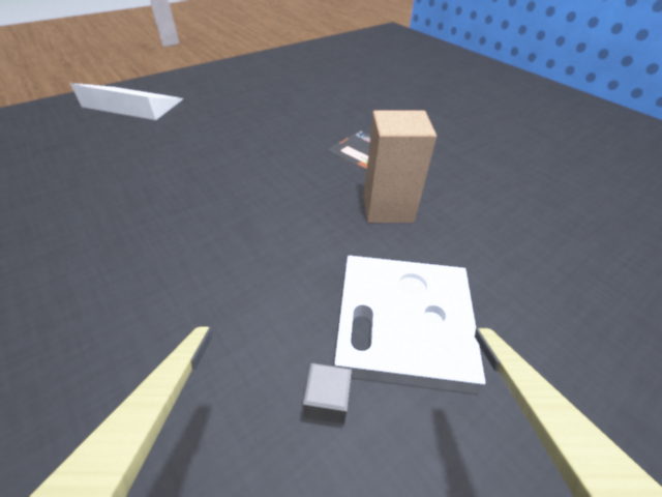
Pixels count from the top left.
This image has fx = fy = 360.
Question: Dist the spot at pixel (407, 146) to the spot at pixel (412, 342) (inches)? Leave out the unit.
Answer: 5

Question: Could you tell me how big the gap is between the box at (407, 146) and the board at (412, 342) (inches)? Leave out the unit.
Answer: 2

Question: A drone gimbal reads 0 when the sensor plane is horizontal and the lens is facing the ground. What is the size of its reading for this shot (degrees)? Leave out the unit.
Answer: 43

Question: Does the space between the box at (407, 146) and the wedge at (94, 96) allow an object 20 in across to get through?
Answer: No.

